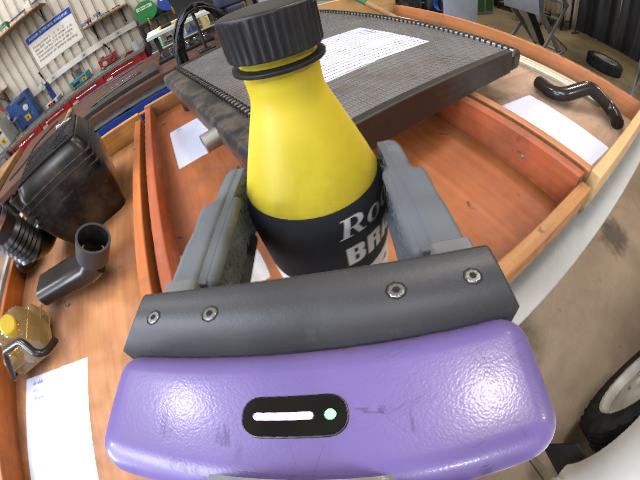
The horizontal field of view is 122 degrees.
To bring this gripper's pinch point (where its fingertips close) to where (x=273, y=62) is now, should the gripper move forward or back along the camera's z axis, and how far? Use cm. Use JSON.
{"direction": "back", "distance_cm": 7.0}

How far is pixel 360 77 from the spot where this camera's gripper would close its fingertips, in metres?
0.36

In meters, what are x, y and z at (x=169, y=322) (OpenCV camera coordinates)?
(-0.038, 0.021, 0.067)

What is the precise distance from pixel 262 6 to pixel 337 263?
0.11 metres

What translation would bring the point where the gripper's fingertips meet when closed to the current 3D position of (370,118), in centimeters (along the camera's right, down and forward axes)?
(6.4, -11.6, 19.1)

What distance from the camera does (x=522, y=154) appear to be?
37.6cm

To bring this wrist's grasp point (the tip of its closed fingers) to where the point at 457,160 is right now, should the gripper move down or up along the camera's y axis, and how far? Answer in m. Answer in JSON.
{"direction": "up", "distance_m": 0.096}

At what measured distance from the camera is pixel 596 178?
288mm

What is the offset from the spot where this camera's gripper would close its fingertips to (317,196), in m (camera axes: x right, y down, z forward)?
(0.002, 0.016, -0.040)

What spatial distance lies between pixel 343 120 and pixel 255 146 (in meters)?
0.03

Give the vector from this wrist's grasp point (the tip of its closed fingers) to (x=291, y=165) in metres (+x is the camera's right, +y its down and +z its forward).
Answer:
(-0.007, 0.006, -0.046)

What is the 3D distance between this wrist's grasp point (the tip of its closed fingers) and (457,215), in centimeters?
29.3

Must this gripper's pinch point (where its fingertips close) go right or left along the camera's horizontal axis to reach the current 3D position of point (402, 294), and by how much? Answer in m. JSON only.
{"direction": "right", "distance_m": 0.020}

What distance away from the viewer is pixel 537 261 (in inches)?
12.59

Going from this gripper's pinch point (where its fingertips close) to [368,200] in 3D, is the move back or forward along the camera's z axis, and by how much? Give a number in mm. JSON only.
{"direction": "back", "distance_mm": 30}

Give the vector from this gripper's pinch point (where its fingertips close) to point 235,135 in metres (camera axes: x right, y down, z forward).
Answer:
(-0.112, -0.110, 0.229)

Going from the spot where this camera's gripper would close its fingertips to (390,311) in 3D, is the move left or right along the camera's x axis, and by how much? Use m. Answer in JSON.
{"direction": "right", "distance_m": 0.017}

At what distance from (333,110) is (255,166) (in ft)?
0.12

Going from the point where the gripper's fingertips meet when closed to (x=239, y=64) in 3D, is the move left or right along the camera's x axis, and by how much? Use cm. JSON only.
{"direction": "left", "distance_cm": 2.2}

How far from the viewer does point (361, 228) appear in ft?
0.41
